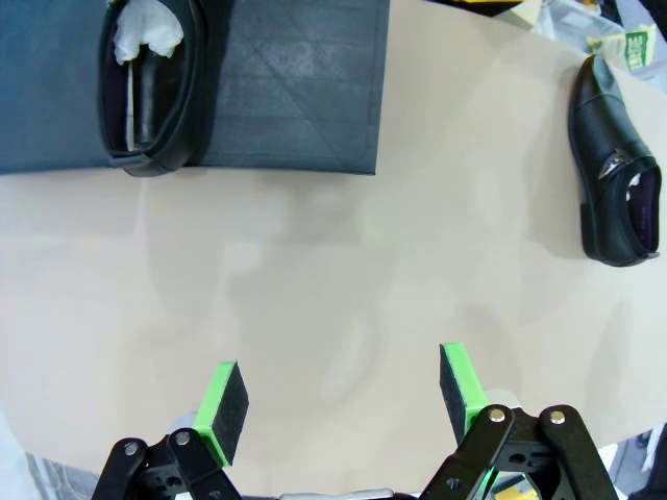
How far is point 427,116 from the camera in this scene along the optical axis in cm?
37.2

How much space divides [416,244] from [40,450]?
0.568m

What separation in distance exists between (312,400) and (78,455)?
1.079 feet

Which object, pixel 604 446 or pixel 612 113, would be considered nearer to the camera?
pixel 612 113

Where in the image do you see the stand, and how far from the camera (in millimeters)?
[301,94], 284 millimeters

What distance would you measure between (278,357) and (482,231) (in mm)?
255

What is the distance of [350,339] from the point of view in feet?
1.268

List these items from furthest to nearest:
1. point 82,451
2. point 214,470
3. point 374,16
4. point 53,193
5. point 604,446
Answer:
point 604,446 → point 82,451 → point 53,193 → point 374,16 → point 214,470

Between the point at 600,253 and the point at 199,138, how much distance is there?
0.447m

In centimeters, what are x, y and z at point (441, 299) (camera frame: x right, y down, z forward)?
(11.3, 4.6, 39.3)

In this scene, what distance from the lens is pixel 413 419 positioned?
15.94 inches

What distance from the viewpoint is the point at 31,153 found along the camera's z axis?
0.269 meters

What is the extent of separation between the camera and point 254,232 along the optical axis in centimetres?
36.5

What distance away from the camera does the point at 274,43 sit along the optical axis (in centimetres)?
26.8

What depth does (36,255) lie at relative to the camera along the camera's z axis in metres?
0.336

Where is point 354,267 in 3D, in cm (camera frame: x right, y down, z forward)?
(1.9, 1.1, 37.9)

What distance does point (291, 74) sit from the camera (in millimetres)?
278

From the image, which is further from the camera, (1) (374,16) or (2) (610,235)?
(2) (610,235)
